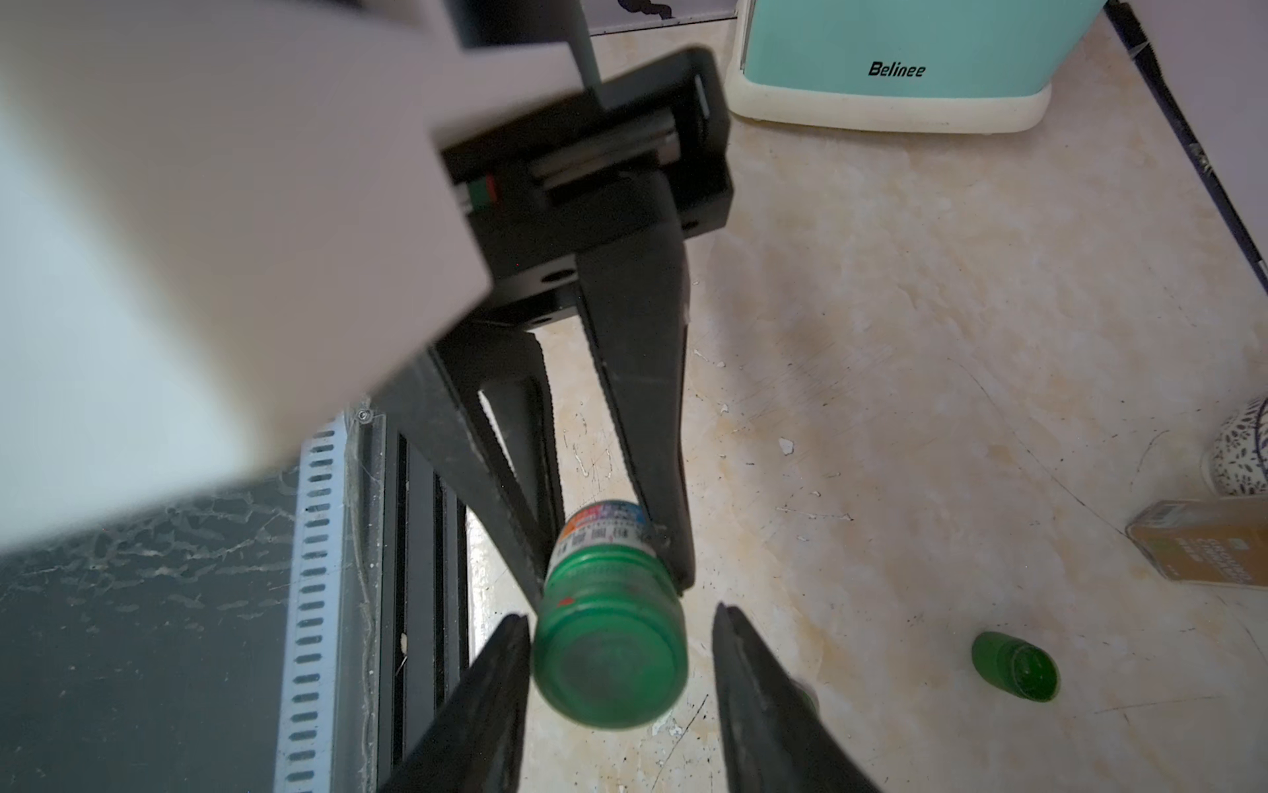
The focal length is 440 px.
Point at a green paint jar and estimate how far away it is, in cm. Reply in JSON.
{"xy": [609, 642], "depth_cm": 9.0}
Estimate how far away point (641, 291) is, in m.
0.083
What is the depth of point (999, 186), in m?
0.421
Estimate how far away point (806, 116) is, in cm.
41.8
